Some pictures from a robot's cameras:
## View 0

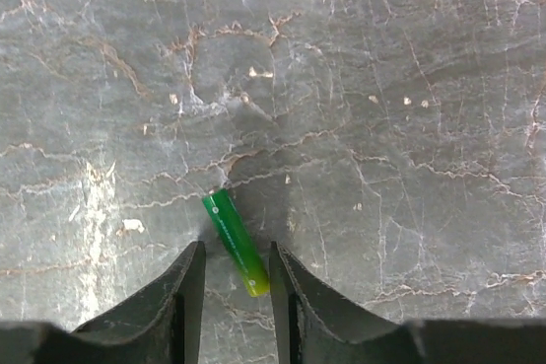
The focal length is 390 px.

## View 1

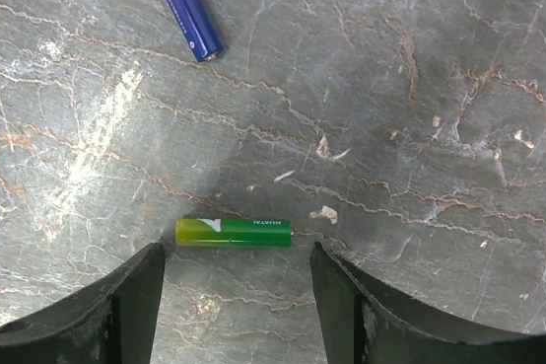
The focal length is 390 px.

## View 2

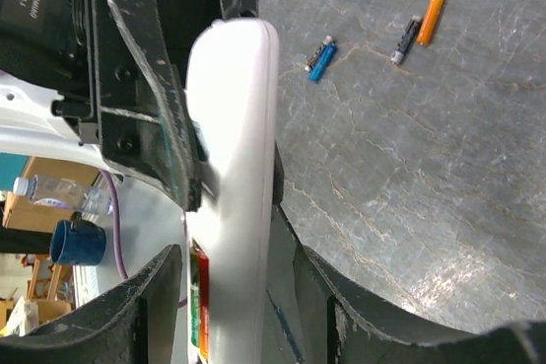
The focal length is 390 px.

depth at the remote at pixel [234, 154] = 4.4 in
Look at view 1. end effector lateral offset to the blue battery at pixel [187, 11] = 0.6 in to the left
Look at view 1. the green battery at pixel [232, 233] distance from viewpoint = 5.7 in
